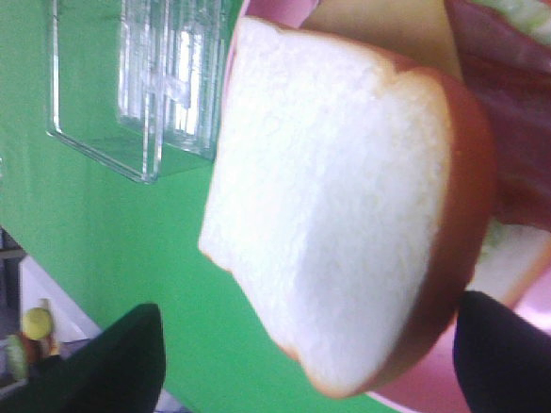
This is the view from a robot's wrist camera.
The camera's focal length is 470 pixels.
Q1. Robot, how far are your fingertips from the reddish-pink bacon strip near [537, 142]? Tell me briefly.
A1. It's 8.6 centimeters.

